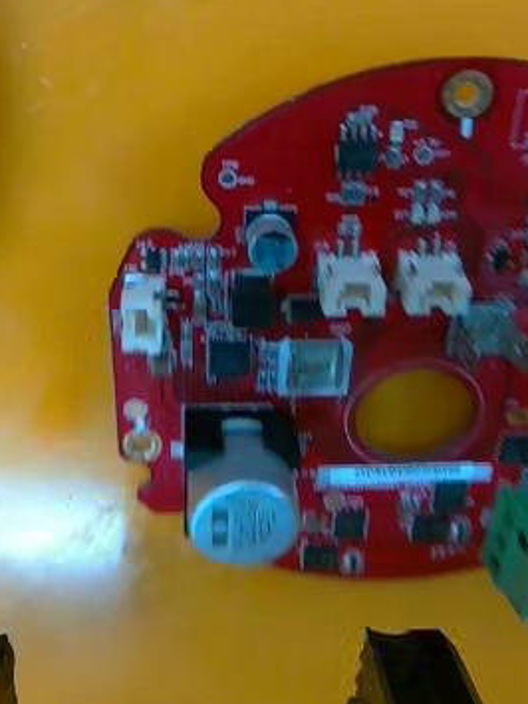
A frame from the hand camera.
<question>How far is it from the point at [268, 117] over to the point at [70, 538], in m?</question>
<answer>Best guess: 0.08 m.</answer>
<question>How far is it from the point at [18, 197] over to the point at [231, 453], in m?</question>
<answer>Best guess: 0.05 m.</answer>
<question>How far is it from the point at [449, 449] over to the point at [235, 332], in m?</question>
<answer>Best guess: 0.04 m.</answer>
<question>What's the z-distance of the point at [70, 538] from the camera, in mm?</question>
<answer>The depth is 136 mm.</answer>
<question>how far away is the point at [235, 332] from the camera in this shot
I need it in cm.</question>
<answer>Close to 11 cm.</answer>
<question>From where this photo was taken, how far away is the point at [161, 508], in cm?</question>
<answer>It's roughly 13 cm from the lens.</answer>
